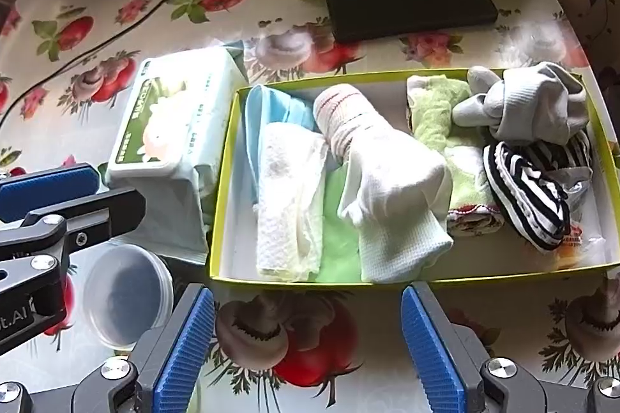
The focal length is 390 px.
Which is at less depth: the black phone at (410, 5) or the shallow green-rimmed box lid at (618, 202)? The shallow green-rimmed box lid
What's the straight distance from the white sock at (394, 189) over to the blue face mask at (257, 112) in centimetres? 13cm
how wide would u say the white towel at (287, 209) is
Report lengths in centimetres. 4cm
Which is closer to where the photo was taken from, the white towel at (287, 209) or the white sock at (394, 189)? The white sock
Give the depth of the black-and-white striped sock at (530, 196) relative to the camera. Report lengths in centimetres. 20cm
